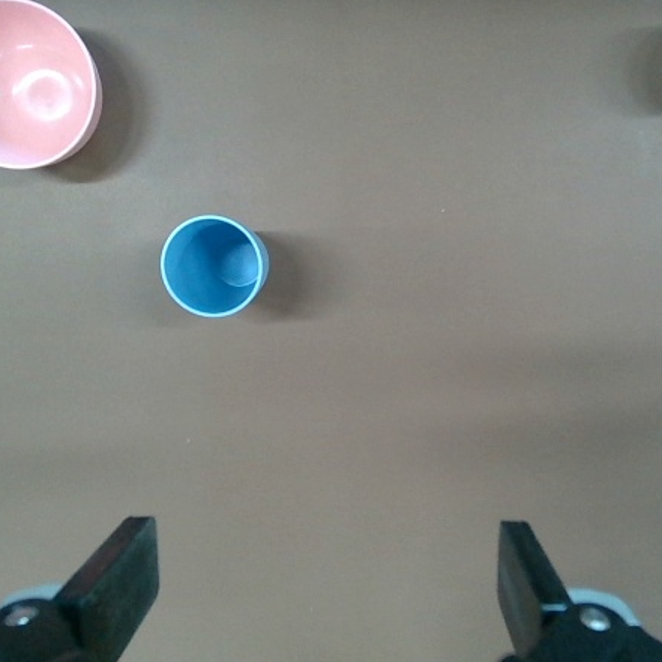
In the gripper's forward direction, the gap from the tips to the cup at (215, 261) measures sixteen inches.
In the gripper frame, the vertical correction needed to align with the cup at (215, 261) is three inches up.
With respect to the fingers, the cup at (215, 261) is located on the left.
